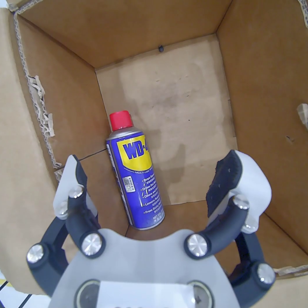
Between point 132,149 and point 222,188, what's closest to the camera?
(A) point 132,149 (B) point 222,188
B

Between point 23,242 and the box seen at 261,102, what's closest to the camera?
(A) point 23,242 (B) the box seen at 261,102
A

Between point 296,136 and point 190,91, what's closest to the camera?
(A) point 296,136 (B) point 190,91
A

